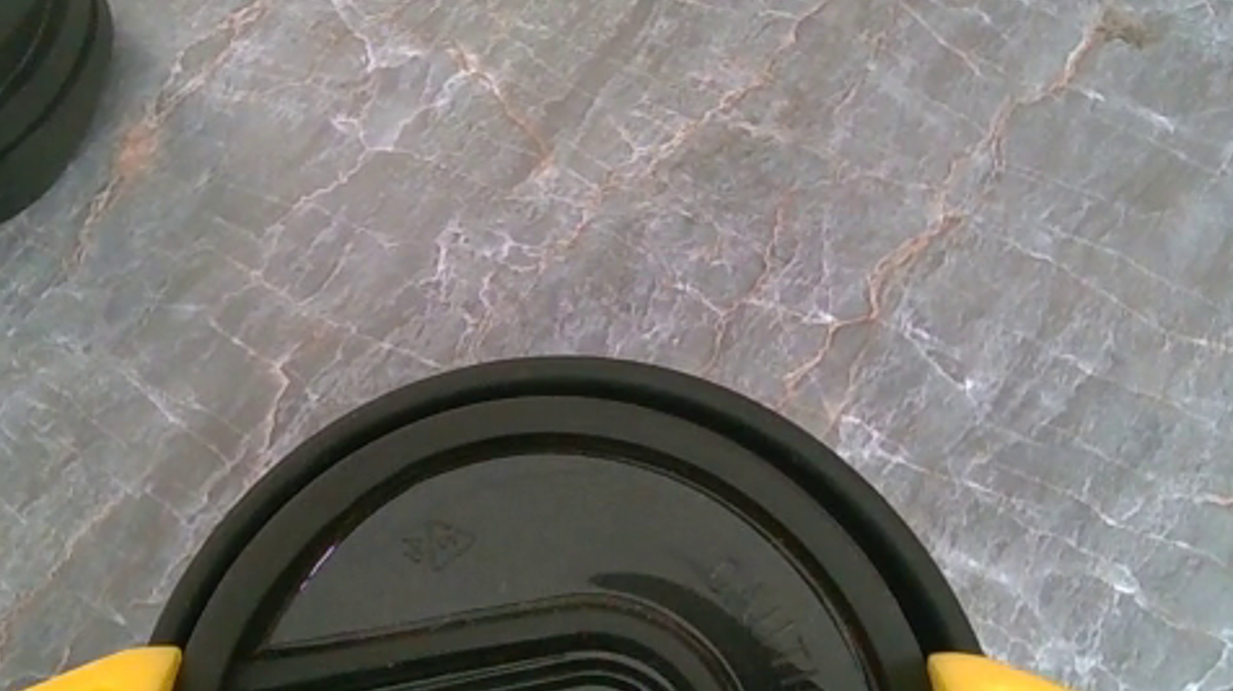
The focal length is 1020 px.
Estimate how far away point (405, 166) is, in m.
0.240
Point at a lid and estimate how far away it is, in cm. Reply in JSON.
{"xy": [563, 643], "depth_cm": 9.2}
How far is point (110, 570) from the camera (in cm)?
21.1
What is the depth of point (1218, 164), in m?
0.219
